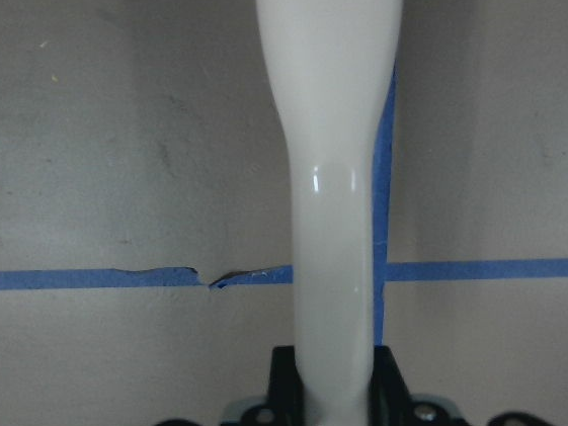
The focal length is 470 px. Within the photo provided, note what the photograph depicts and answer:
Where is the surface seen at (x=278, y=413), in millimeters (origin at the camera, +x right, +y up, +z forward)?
(-1, -49, 115)

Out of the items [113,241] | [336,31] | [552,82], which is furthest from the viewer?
[113,241]

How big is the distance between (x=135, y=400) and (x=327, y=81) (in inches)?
8.21

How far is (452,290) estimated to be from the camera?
0.225 metres

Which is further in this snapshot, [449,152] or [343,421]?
[449,152]

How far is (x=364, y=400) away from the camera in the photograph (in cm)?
13.0

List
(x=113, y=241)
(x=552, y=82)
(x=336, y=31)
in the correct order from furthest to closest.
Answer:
(x=113, y=241), (x=552, y=82), (x=336, y=31)

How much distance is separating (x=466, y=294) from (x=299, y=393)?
128 millimetres

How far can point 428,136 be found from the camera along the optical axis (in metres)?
0.197

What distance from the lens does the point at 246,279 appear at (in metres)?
0.224

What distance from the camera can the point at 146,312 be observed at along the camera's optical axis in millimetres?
231

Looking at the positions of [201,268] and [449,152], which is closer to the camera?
[449,152]

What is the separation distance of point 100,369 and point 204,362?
5.3cm

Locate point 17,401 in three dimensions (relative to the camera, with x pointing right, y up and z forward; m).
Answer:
(-0.141, -0.100, 0.252)

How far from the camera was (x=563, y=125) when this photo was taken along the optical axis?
0.639ft

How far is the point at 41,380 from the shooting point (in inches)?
9.74

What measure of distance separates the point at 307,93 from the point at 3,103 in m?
0.144

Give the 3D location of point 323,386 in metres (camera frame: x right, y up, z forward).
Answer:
(0.011, -0.046, 0.126)

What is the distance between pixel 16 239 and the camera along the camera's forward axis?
0.218 metres

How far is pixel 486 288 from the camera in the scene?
0.736 feet

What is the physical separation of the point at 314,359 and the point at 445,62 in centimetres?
13.0

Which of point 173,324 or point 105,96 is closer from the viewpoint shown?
point 105,96

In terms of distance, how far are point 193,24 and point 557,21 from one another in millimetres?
142
